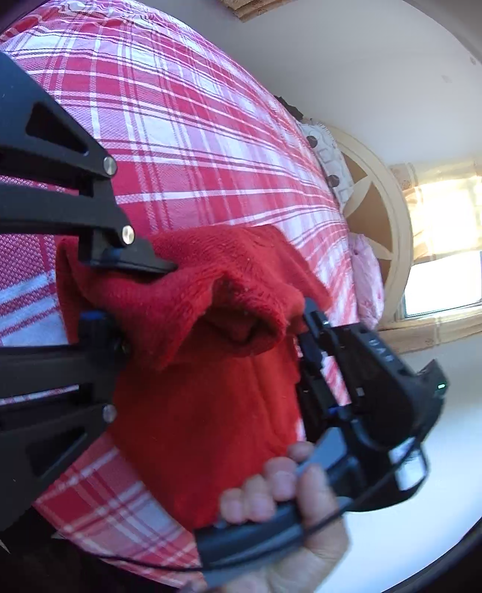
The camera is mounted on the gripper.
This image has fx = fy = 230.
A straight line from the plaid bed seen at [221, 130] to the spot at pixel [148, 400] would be three hundred seventy-six millimetres long.
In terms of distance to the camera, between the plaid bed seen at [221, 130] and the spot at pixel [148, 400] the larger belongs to the plaid bed seen at [221, 130].
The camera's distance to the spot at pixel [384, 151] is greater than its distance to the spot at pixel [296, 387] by one thousand seventeen millimetres.
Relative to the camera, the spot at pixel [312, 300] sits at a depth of one hundred eighty-eight millimetres.
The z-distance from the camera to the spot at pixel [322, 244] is six hundred eighty-five millimetres.
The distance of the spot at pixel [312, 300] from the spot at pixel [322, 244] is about five hundred seventy-two millimetres.
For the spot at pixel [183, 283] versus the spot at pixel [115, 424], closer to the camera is the spot at pixel [183, 283].
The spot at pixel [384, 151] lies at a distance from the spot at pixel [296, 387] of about one thousand nine hundred thirty-eight millimetres.
